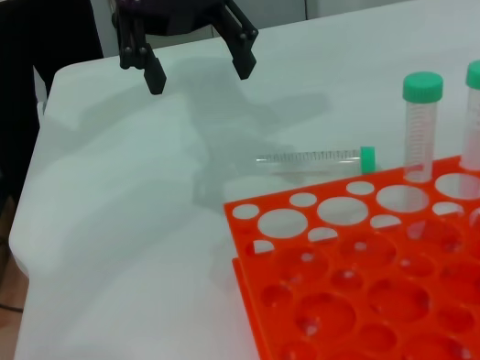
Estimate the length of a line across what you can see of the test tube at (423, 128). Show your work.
Real span: about 6.7 cm
Opposite edges: (423, 71), (423, 181)
Span in pixels = 181 - 71 = 110 px
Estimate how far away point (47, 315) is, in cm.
37.7
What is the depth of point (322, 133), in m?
0.54
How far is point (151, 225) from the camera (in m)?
0.45
